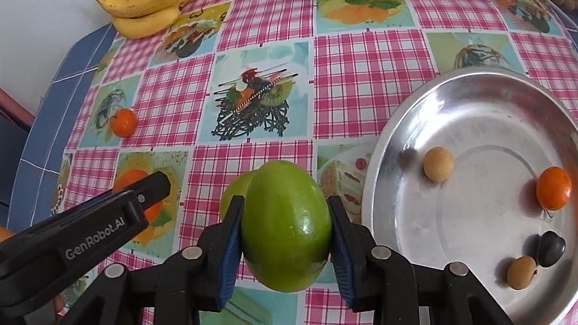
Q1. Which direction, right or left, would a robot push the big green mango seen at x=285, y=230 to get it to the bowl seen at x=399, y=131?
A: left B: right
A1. B

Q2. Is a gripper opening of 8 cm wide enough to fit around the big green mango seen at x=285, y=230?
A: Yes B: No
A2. A

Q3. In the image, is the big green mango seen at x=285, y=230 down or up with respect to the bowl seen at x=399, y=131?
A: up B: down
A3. B

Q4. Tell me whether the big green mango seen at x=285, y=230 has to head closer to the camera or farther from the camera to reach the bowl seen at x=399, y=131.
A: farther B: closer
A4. A

